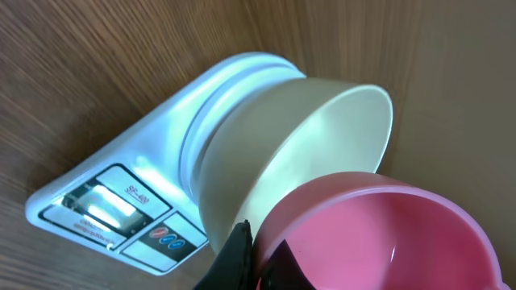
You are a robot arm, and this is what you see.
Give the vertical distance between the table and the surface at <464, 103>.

Approx. 9.0 cm.

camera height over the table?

Approx. 17.4 cm.

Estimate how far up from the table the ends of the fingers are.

Approx. 13.0 cm.

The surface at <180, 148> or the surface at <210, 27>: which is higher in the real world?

The surface at <180, 148>.

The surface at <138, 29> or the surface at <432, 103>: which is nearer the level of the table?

The surface at <138, 29>.

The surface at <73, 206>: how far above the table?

Approx. 1.9 cm.

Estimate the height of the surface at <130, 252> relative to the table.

Approx. 1.7 cm.

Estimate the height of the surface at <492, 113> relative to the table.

Approx. 12.8 cm.

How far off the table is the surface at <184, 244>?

Approx. 2.1 cm.

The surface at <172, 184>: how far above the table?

Approx. 2.4 cm.

